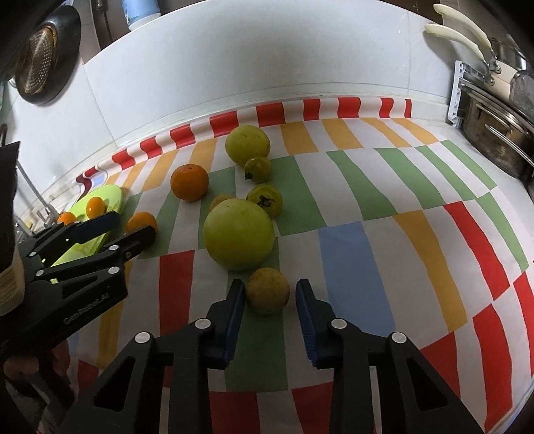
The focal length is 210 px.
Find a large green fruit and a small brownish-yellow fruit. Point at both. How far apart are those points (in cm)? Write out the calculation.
Large green fruit: at (238, 231), depth ≈ 12.4 cm
Small brownish-yellow fruit: at (267, 288), depth ≈ 11.3 cm
Gap in the image plane ≈ 3.7 cm
Depth gap = 12.4 - 11.3 = 1.1 cm
Straight-line distance = sqrt(gap in the image plane^2 + depth gap^2) = sqrt(3.7^2 + 1.1^2) = 3.9 cm
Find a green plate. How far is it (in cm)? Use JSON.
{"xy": [110, 193], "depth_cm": 23.6}
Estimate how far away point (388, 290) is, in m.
0.12
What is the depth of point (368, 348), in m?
0.06
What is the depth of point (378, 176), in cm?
19.4
